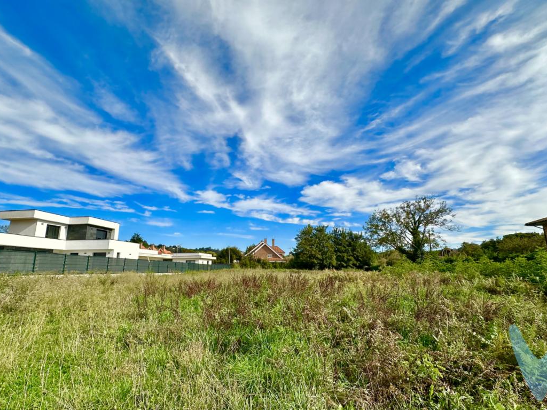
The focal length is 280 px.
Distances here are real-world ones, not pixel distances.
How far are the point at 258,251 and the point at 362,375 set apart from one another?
54541mm

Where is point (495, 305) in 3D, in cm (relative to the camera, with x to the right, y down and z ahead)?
(316, 145, 402)

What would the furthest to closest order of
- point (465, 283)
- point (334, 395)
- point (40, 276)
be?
point (40, 276) > point (465, 283) > point (334, 395)

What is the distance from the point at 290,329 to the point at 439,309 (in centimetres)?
220

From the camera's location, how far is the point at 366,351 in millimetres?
3127

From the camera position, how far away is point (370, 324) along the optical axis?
3.66 metres

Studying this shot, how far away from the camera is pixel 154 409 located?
2.49 meters

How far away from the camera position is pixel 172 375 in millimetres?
3088

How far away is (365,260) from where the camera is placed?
30.9 metres

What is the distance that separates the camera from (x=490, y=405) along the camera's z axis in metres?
2.19

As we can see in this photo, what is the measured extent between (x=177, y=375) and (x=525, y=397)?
3.21 meters

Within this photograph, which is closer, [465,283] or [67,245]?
[465,283]

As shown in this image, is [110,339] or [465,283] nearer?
[110,339]

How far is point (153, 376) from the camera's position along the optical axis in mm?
3118

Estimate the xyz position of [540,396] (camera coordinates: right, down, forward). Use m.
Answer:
(2.18, 1.57, 2.31)

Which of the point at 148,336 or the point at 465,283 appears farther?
the point at 465,283

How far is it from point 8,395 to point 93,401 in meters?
0.97

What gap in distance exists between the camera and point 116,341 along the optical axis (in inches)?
164

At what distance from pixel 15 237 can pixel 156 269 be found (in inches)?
533

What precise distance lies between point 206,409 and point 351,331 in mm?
1995

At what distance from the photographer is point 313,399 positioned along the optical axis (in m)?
2.47

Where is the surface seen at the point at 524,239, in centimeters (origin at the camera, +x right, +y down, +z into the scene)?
(2395, 346, 2712)

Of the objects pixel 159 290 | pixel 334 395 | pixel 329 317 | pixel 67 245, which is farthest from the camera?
pixel 67 245
